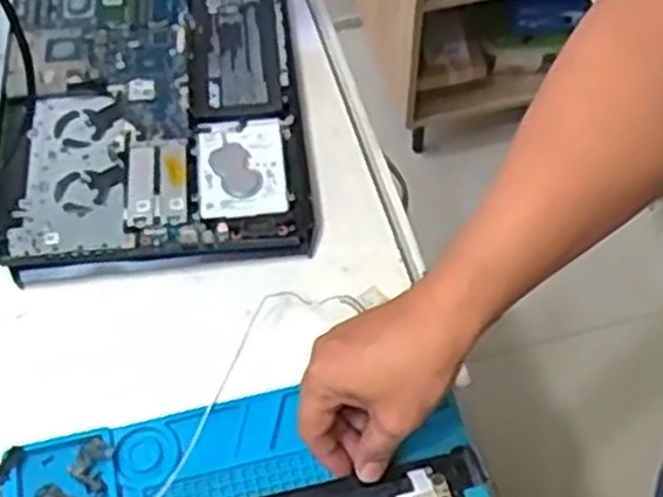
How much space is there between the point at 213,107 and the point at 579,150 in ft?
1.300

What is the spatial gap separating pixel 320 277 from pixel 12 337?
256 mm

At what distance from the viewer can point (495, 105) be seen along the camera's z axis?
1.728m

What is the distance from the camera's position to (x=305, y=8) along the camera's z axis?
0.875 m

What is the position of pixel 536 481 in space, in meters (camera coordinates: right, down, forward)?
(0.326, 0.371, 1.422)

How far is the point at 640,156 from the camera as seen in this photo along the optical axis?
47.4cm

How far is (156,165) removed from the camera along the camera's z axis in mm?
748

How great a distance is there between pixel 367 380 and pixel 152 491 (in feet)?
0.592

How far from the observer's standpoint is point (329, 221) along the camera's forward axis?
741mm

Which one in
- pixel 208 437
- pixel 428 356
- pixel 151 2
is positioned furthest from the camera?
pixel 151 2

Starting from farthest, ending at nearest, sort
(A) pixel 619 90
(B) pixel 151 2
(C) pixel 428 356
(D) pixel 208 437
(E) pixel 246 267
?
(B) pixel 151 2, (E) pixel 246 267, (D) pixel 208 437, (C) pixel 428 356, (A) pixel 619 90

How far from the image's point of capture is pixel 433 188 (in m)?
1.824

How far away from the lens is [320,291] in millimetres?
718

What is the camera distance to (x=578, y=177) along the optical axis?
0.487m

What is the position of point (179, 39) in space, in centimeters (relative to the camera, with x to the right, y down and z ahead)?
(-14.1, -19.4, 85.0)

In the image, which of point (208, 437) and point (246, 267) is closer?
point (208, 437)

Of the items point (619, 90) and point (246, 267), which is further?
point (246, 267)

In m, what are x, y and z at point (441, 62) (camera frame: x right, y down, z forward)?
(0.191, -0.323, 1.599)

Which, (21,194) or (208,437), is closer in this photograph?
(208,437)

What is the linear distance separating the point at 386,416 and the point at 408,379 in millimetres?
28

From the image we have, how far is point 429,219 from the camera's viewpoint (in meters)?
1.845

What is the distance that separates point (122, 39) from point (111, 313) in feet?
0.892

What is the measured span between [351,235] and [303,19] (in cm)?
24.5
